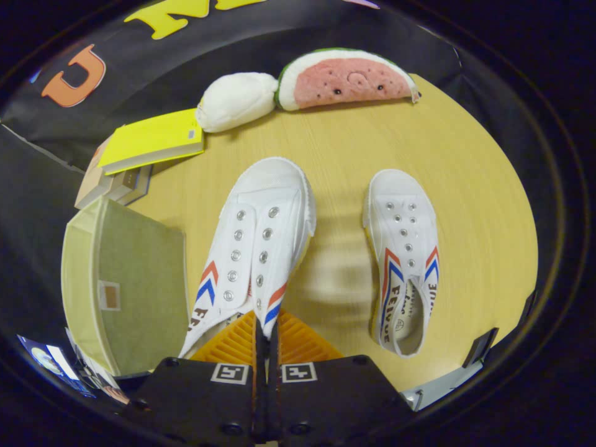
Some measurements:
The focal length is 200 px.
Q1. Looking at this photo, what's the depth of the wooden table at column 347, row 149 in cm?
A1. 30.1 centimetres

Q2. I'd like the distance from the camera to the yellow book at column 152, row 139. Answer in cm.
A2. 31.0 centimetres

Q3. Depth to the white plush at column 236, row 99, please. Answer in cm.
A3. 28.9 centimetres

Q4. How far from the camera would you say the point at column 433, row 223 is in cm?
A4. 19.6 centimetres

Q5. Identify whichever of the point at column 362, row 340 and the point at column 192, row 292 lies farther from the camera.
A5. the point at column 192, row 292

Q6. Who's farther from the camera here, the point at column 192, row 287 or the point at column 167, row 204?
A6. the point at column 167, row 204

